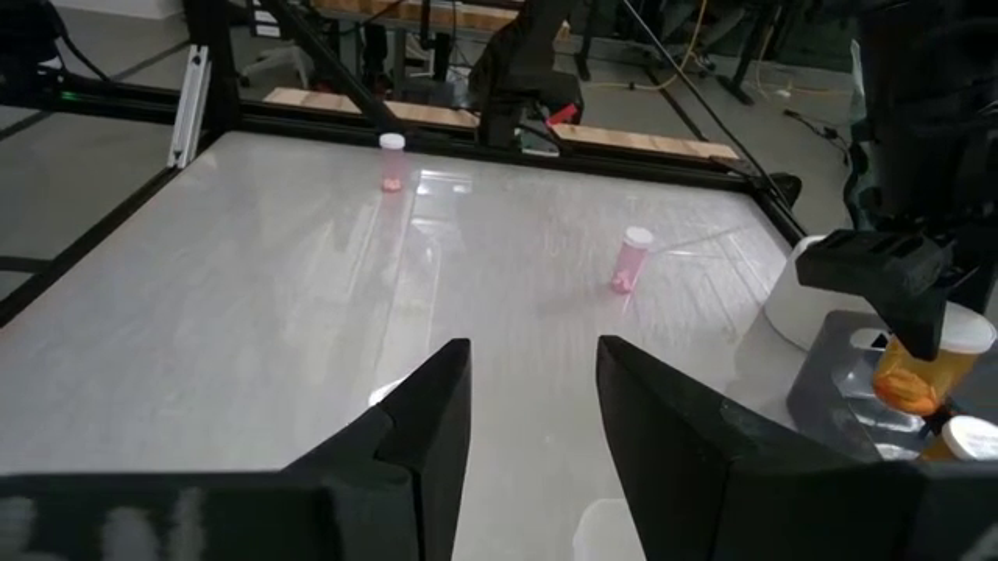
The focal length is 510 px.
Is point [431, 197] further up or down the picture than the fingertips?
up
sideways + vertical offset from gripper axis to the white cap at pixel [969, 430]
right: 0.276 metres and down: 0.139 metres
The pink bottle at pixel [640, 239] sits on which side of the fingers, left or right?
right
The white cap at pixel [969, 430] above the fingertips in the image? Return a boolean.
false
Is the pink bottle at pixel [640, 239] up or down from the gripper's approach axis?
down
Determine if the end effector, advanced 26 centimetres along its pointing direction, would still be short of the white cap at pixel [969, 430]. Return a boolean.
false
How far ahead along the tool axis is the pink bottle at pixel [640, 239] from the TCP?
approx. 0.350 metres
